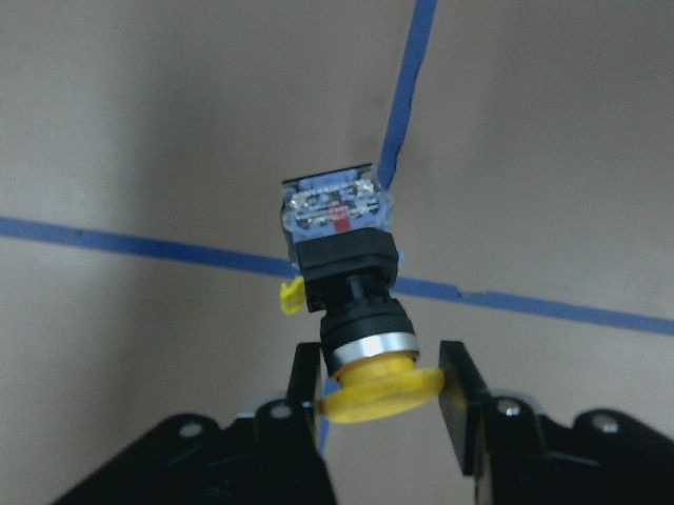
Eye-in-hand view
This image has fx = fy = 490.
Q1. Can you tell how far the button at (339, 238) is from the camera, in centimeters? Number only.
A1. 15.5

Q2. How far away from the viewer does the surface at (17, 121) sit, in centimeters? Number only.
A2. 22.1

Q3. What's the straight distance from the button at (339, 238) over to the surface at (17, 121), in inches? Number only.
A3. 6.7

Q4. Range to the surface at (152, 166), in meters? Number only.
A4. 0.229

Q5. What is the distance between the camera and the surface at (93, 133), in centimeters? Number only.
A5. 22.4

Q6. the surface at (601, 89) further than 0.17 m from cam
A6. Yes

